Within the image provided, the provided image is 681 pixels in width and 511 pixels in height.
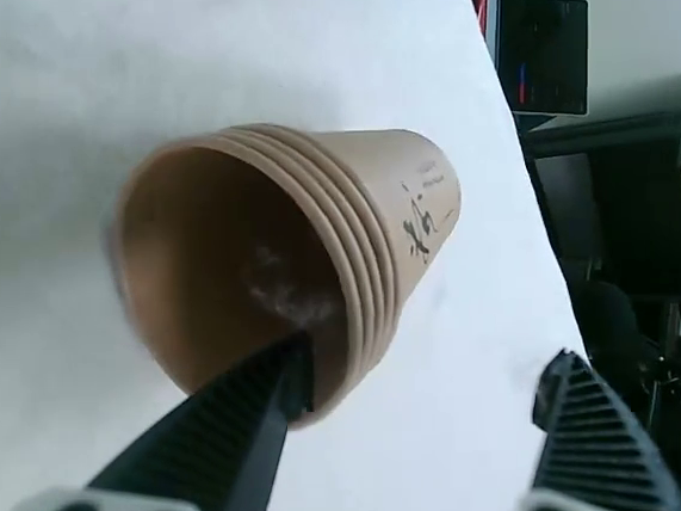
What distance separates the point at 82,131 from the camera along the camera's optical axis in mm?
146

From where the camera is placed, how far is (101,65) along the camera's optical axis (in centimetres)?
15.1

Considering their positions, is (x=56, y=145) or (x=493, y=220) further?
(x=493, y=220)

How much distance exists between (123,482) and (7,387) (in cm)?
6.9

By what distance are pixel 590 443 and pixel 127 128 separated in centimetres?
14.0

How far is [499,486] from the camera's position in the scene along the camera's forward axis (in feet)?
1.261

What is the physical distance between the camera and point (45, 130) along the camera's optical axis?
13.8 centimetres

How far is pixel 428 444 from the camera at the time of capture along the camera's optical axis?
30.8cm

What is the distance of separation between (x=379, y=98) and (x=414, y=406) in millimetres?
163

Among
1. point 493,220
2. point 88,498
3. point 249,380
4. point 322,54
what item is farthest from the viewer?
point 493,220

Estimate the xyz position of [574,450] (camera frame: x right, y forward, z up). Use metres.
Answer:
(0.036, 0.087, -0.030)

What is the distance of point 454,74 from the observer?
13.64 inches

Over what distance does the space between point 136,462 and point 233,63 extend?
14.6 centimetres

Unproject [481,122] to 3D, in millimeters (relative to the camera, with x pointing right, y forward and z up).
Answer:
(97, 377, 92)

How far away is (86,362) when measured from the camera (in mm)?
148

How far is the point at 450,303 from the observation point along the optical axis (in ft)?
1.093

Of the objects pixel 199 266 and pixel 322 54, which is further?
pixel 322 54

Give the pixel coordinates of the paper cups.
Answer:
[303,259]
